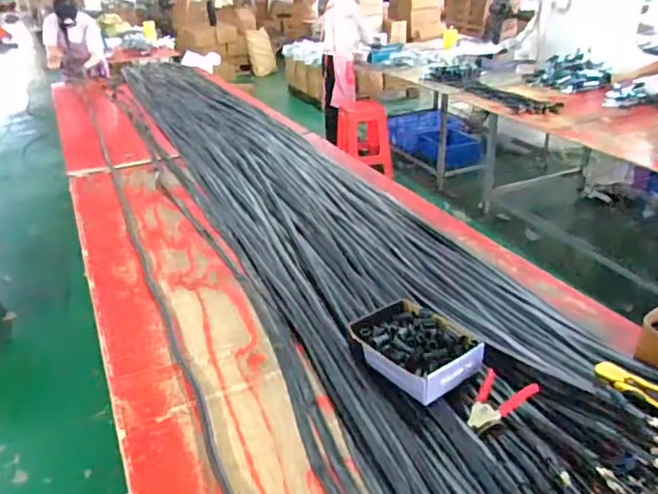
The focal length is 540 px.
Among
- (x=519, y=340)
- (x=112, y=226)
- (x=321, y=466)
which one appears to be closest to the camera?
(x=321, y=466)

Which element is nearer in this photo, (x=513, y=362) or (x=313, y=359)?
(x=513, y=362)

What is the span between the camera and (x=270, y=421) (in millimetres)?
1143

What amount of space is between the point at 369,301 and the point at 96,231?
1.09 meters

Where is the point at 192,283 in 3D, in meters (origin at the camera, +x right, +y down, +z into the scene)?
(-0.411, 0.109, 1.640)

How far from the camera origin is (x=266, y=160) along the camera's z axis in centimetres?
243.6

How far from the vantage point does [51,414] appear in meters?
2.04

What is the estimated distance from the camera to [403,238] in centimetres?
176.6

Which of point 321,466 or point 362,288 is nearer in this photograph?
point 321,466

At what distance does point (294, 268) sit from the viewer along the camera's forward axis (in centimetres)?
163.7

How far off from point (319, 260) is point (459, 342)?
0.59 meters

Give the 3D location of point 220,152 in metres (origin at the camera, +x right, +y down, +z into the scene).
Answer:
(-0.509, -0.441, 2.556)

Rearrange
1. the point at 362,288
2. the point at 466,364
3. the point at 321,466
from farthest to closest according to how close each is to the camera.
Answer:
the point at 362,288, the point at 466,364, the point at 321,466

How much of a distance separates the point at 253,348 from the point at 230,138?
1595mm

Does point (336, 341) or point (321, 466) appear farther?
point (336, 341)

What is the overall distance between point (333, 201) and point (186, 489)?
1.26 m

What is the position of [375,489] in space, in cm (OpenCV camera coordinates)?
(8.4, 43.3, 97.3)

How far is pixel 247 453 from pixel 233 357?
0.968ft

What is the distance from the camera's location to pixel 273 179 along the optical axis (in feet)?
7.53

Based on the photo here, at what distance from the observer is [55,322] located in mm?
2533

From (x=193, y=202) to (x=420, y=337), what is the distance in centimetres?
123.9

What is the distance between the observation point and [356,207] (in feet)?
6.55

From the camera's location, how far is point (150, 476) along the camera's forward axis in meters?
1.02
